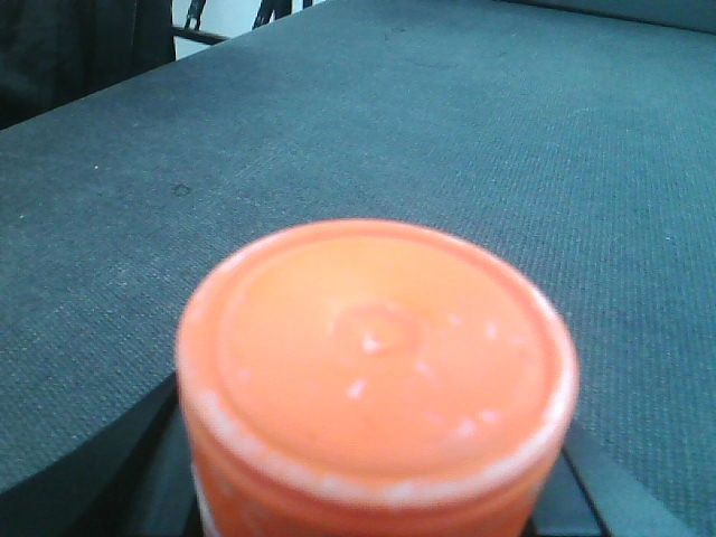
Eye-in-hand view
distance between the spot at (115, 149) and the orange-capped cylinder located at (378, 347) (cm): 27
extra depth of the spot at (657, 191) over the orange-capped cylinder located at (378, 347) (cm): 21
Distance (the spot at (714, 237), the spot at (408, 336)) (cm): 23
the spot at (714, 237) camera distance (cm): 25
less depth (the spot at (115, 149) vs the spot at (102, 305)): spot at (102, 305)
